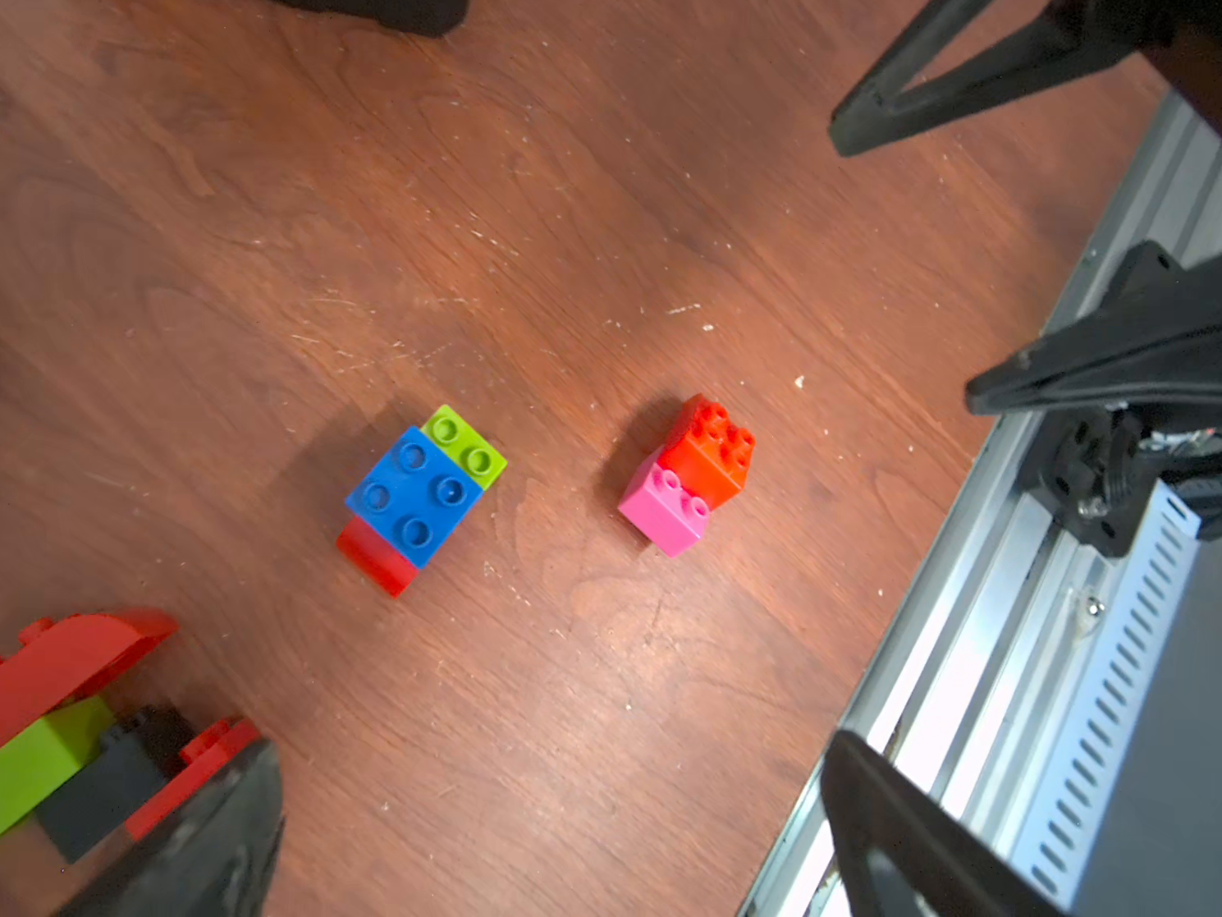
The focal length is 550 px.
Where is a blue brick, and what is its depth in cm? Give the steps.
Position in the image: (418, 494)
Edge pixels: (377, 463), (454, 530)
Apparent size = √((454 − 377)² + (530 − 463)²) = 102 px
Real size ≈ 3.1 cm
Depth = focal length × real size / apparent size = 550 × 3.1 / 102 = 16.7 cm
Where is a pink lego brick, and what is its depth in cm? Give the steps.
Position in the image: (670, 515)
Edge pixels: (635, 474), (693, 544)
Apparent size = √((693 − 635)² + (544 − 474)²) = 91 px
Real size ≈ 3.6 cm
Depth = focal length × real size / apparent size = 550 × 3.6 / 91 = 21.8 cm
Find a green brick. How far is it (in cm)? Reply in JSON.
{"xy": [3, 785], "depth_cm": 15.9}
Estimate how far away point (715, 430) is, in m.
0.231
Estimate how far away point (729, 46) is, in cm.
32.0
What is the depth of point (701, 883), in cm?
23.3
